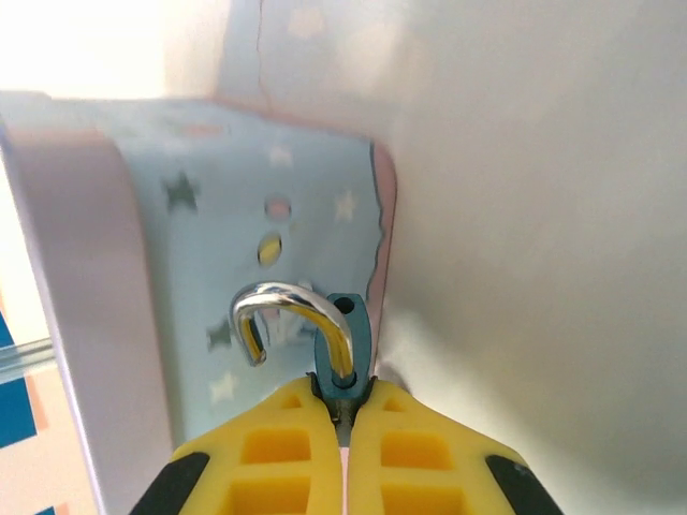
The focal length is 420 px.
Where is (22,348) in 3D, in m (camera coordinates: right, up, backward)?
(-0.518, -0.147, -0.678)

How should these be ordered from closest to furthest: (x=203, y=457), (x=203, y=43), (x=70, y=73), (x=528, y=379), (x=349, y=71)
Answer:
(x=203, y=457) → (x=528, y=379) → (x=349, y=71) → (x=203, y=43) → (x=70, y=73)

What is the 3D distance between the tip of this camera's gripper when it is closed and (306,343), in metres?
0.018

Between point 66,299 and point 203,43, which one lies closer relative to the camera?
point 66,299

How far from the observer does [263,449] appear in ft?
0.237

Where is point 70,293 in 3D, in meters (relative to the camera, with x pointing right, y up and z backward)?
(-0.045, -0.006, -0.069)

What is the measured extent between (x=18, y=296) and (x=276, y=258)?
659 millimetres

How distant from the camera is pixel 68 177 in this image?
0.209ft

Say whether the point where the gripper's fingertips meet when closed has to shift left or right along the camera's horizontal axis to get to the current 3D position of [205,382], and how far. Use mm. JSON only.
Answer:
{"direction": "left", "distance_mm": 31}

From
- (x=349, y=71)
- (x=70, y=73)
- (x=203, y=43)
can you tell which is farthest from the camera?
(x=70, y=73)

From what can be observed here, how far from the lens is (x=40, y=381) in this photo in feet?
2.235

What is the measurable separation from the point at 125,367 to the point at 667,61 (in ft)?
0.331

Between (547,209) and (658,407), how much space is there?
0.118 feet

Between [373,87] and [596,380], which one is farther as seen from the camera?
[373,87]

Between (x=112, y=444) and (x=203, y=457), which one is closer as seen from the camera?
(x=203, y=457)

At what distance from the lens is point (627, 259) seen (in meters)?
0.066

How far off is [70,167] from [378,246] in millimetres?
66

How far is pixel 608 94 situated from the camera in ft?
0.207

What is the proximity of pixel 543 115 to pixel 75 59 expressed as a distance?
0.431 metres

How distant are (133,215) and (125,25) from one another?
10.06 inches

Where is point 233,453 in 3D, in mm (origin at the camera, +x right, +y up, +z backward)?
(-17, -30, -64)

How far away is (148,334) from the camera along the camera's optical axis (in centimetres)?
8.0

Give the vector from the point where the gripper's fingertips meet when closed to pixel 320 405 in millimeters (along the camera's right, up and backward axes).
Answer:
(-5, 5, 12)

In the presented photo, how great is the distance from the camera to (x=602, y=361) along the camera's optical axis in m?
0.072

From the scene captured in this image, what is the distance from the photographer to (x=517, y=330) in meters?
0.084

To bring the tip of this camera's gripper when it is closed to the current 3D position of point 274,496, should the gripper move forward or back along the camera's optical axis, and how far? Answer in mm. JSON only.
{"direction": "back", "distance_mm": 34}

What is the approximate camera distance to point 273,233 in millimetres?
86
